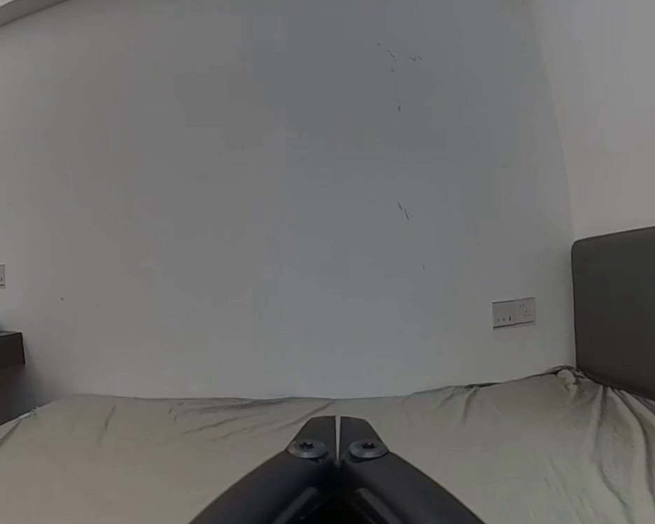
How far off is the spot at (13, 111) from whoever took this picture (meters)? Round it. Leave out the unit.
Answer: 1.4
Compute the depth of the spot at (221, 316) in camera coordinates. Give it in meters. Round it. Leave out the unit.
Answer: 1.4
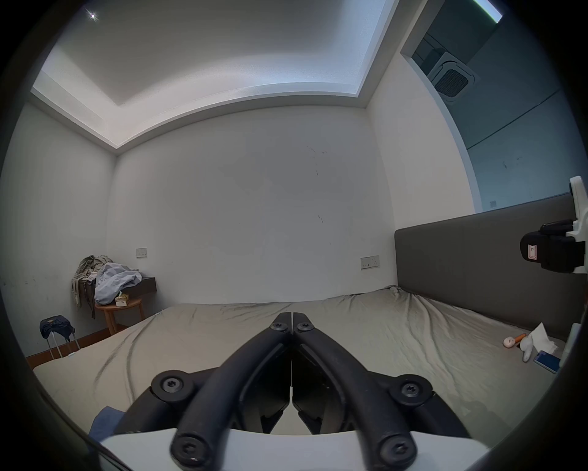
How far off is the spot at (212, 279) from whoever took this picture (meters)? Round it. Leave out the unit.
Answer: 1.3
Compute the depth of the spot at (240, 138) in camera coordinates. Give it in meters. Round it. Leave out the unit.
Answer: 1.4
